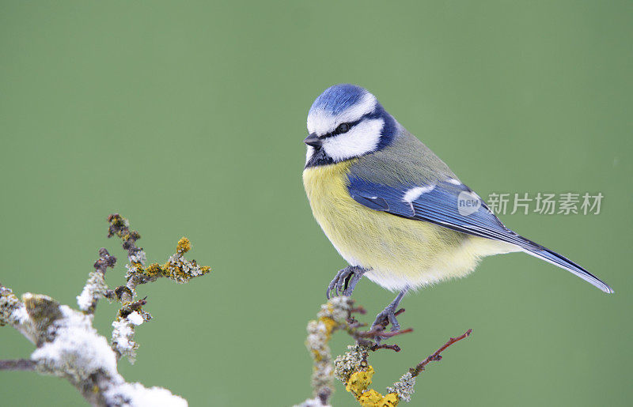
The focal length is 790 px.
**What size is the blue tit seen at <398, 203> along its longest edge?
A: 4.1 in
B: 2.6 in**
A

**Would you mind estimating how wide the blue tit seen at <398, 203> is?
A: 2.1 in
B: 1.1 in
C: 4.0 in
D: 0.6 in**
A

